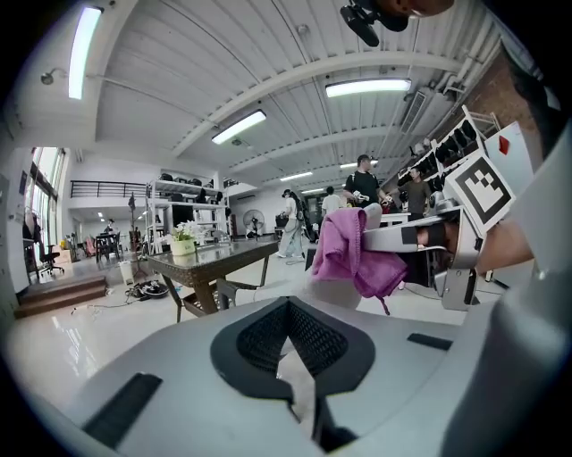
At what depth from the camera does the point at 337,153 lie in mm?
3960

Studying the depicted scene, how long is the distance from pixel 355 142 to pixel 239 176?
404.3 centimetres

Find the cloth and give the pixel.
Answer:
(352, 254)

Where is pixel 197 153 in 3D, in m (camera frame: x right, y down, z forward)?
(-2.426, -2.103, 2.982)

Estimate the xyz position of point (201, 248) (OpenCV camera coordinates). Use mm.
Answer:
(-580, 125, 831)

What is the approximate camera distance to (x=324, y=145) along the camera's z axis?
3458mm

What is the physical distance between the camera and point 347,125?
253.2cm

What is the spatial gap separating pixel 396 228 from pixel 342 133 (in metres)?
3.816

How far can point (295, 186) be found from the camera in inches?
225.81

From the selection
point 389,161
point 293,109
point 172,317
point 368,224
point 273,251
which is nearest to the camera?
point 368,224

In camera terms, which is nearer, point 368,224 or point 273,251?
point 368,224

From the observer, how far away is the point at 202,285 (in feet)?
1.438

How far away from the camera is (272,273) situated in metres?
2.246

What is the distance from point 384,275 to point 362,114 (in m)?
3.515

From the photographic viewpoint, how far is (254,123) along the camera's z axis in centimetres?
192.8

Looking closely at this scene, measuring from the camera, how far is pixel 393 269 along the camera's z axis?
0.453 ft

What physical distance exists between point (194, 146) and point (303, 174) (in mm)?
3473

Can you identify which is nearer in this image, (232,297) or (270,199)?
(232,297)
